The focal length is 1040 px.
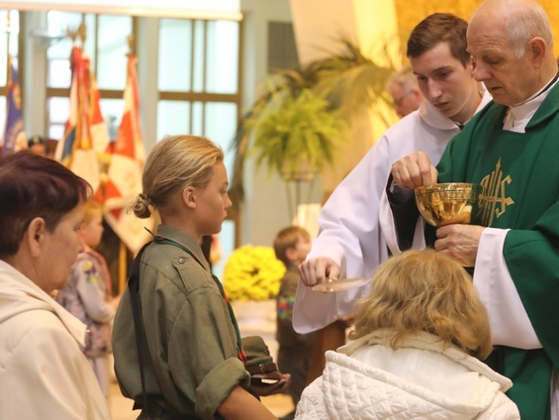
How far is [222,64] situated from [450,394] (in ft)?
51.7

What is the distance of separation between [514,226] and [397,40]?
6.52 m

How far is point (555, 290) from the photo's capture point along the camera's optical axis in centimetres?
264

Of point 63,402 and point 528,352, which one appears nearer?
point 63,402

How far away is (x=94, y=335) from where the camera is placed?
6430 mm

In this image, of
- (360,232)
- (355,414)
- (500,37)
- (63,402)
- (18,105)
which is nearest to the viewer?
(63,402)

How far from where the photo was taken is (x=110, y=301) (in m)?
7.14

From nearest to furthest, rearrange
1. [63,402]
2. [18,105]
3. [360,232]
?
[63,402] < [360,232] < [18,105]

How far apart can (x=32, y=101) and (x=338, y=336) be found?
12449 millimetres

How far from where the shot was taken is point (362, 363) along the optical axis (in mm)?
2376

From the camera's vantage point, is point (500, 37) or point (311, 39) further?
point (311, 39)

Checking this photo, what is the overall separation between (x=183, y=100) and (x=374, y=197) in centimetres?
1436

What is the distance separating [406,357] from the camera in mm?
2383

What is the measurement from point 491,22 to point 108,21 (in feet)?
51.5

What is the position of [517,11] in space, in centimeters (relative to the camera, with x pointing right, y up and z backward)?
(63, 52, -275)

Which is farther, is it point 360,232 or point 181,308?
point 360,232

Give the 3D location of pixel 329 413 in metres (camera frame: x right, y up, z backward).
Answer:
(0.12, -0.47, -2.40)

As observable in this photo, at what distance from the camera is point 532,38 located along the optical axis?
109 inches

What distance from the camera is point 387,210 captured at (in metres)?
3.22

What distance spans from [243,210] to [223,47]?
2919 mm

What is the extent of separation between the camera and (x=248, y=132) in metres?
14.0

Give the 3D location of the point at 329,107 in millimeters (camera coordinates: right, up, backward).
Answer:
(525, 1066, -10798)

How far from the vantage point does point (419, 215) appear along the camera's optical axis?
3.23 metres
